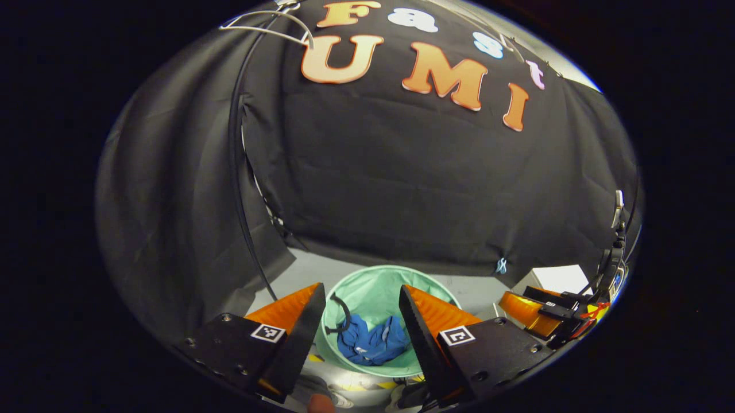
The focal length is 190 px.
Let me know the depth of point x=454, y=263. 110.4cm, roughly.
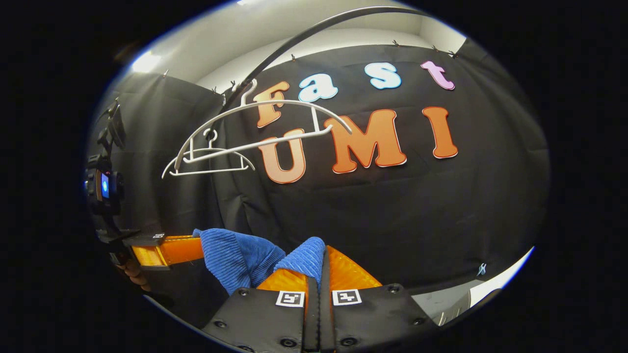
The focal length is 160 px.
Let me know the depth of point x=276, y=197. 89.2cm, roughly.
